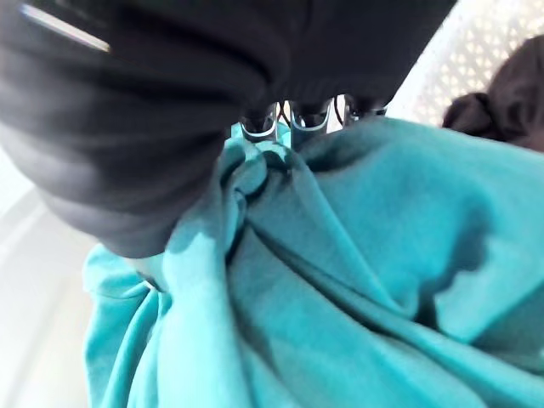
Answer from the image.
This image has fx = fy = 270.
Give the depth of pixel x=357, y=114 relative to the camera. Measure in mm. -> Somewhere near 106 millimetres.
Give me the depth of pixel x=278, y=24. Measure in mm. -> Roughly 51 millimetres from the viewpoint.
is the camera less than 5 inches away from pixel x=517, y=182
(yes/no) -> yes
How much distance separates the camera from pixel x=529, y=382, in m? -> 0.065 metres, roughly.
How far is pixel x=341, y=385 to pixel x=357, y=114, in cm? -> They're about 9.3 centimetres apart.
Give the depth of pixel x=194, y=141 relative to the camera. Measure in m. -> Pixel x=194, y=141 sits about 0.064 metres away.
